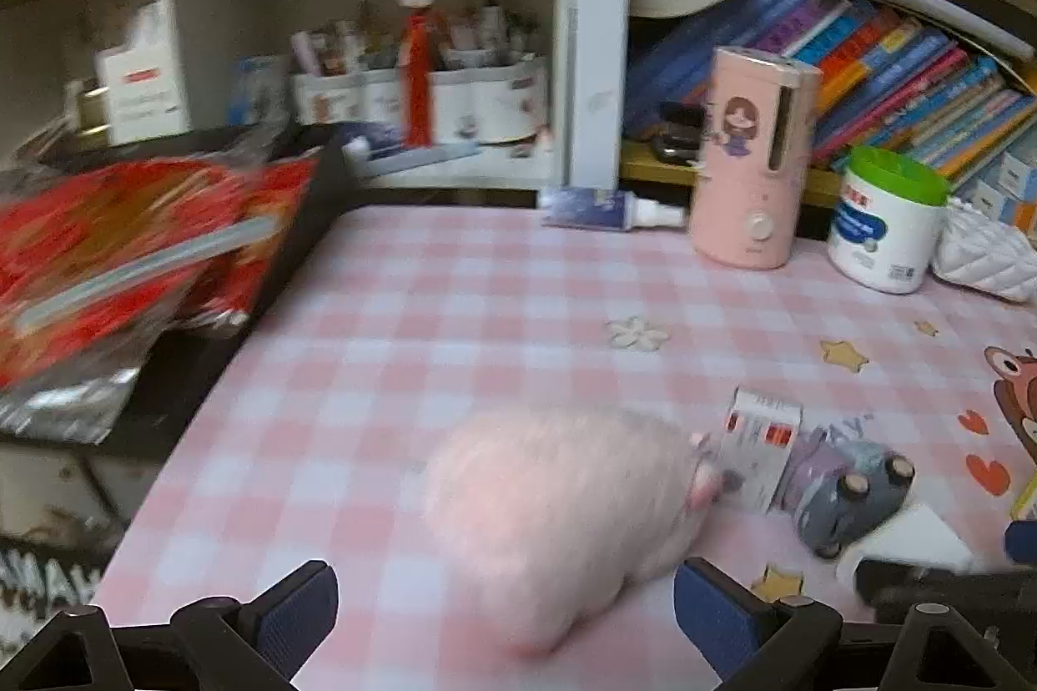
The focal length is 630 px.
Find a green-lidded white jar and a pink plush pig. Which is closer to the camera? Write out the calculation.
Green-lidded white jar: at (892, 198), depth ≈ 39.3 cm
Pink plush pig: at (549, 503), depth ≈ 19.3 cm
Comparison: 19.3 < 39.3
Closer to the camera: pink plush pig
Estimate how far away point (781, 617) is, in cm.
9.8
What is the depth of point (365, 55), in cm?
62.1
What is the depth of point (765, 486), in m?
0.264
